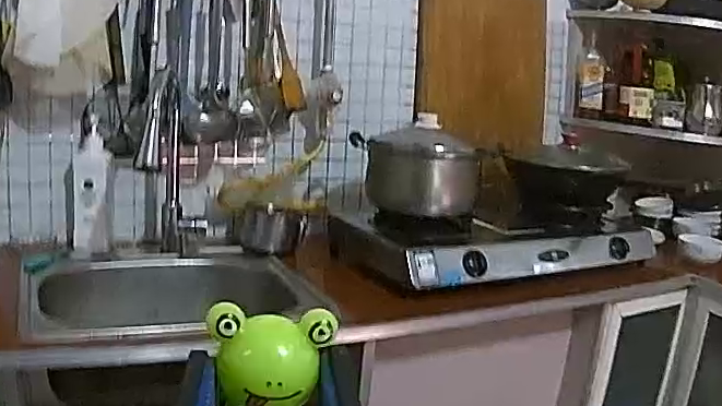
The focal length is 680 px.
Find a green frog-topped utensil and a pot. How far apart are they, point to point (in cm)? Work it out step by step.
Green frog-topped utensil: pixel (267, 359), depth ≈ 10.8 cm
Pot: pixel (418, 167), depth ≈ 128.6 cm
Gap across the image ≈ 31.3 cm
Depth gap = 128.6 - 10.8 = 117.8 cm
Distance = sqrt(gap across the image^2 + depth gap^2) = sqrt(31.3^2 + 117.8^2) = 121.9 cm
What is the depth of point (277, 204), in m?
1.541
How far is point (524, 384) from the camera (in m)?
1.320
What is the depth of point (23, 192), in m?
1.406
